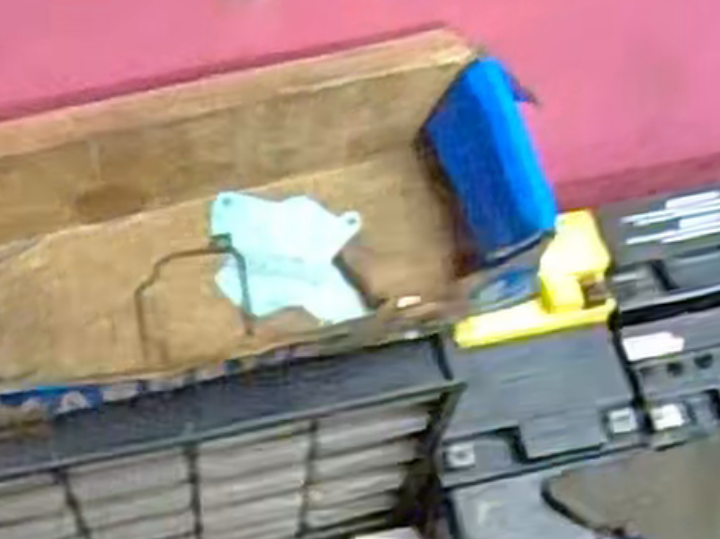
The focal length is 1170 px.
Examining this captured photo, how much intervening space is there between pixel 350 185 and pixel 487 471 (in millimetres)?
171

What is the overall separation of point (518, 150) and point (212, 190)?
0.432ft

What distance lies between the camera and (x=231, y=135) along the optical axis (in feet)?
1.611

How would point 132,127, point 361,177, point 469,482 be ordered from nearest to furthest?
point 132,127 → point 361,177 → point 469,482

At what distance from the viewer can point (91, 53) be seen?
487mm

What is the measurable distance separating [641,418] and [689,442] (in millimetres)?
28

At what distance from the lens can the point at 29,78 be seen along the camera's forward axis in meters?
0.490

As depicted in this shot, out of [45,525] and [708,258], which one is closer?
[45,525]

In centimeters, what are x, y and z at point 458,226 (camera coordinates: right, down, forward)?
(4.2, -1.8, 51.2)

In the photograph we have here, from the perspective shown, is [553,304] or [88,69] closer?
[88,69]

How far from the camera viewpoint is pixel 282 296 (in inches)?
19.75

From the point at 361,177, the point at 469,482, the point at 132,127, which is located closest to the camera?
the point at 132,127

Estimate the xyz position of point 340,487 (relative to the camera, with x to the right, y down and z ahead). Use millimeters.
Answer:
(-10, 110, 590)

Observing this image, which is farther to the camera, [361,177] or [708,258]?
[708,258]

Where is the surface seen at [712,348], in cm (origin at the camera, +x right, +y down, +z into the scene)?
(18.7, 4.3, 64.0)

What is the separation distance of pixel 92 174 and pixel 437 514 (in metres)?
0.255

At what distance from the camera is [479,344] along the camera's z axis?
2.018 feet

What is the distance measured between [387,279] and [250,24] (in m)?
0.122

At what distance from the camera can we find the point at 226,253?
0.511m

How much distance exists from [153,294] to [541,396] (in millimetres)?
221

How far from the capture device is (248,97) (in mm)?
483

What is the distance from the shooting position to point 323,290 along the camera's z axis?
19.73 inches

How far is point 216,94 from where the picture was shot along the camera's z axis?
481 millimetres
